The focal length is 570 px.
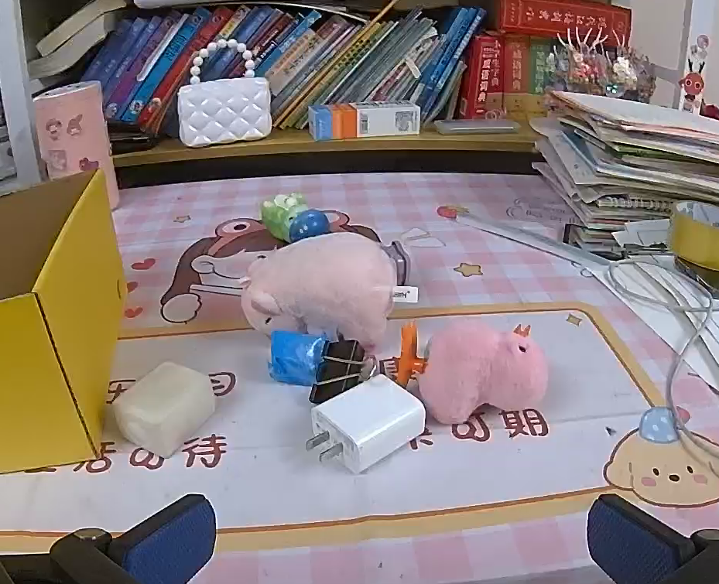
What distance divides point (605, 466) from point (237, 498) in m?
0.220

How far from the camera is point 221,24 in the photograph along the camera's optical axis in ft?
2.469

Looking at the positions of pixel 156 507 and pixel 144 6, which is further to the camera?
pixel 144 6

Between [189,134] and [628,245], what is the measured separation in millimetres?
572

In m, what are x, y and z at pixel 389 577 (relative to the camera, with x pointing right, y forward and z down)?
(0.014, 0.259, 0.139)

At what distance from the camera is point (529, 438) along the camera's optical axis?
1.117 feet

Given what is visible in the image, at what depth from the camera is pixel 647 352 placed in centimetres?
41.7

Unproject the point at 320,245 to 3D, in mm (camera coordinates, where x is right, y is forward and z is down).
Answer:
(-27, 408, -33)

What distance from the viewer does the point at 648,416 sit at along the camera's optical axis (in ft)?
1.157

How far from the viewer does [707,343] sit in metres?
0.414

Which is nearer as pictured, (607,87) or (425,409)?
(425,409)

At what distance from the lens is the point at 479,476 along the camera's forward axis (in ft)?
1.032

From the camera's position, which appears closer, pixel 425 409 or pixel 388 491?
pixel 388 491

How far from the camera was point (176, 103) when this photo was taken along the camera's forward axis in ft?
2.596

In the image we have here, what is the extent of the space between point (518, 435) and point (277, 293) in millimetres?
187

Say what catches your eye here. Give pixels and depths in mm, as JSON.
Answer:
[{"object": "black binder clip", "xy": [339, 369], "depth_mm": 367}, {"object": "white charger plug", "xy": [370, 423], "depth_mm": 317}, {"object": "cream block", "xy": [165, 408], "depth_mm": 328}, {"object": "blue packet", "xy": [296, 356], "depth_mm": 381}, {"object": "yellow tape roll", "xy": [710, 233], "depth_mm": 492}, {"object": "green-blue toy", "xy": [286, 212], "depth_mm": 564}]

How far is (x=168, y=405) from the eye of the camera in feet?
1.081

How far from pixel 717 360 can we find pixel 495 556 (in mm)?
263
